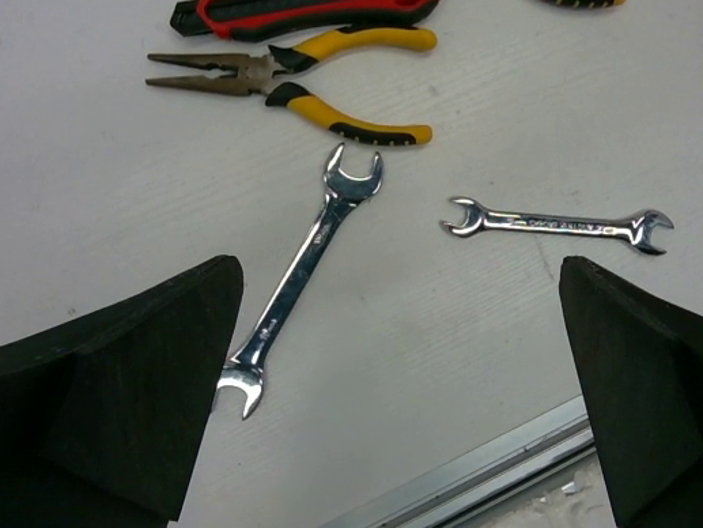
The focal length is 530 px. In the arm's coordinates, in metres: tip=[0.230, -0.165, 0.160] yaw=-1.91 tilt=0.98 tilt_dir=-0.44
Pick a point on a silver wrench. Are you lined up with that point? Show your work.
Silver wrench: pixel (348, 191)
Spot straight below the gripper: (369, 260)
Offset right in the image ~ -0.013 m
Offset up in the image ~ 0.040 m
Image right, in the arm's axes = (cos(yaw), sin(yaw)) = (cos(-1.91), sin(-1.91)) = (-0.333, -0.943)
Image up, in the arm's axes = (-sin(yaw), cos(yaw)) = (0.943, -0.333)
Move = offset right * image right + offset up * image up = -0.013 * (-0.333, -0.943) + 0.040 * (0.943, -0.333) = (0.042, -0.001) m
Target = tip + move = (0.230, -0.165) + (0.042, -0.001) = (0.272, -0.166) m
Distance to move = sqrt(0.042**2 + (-0.001)**2) = 0.042 m
Lined up (within 0.02 m)? 0.042 >= 0.02, so no
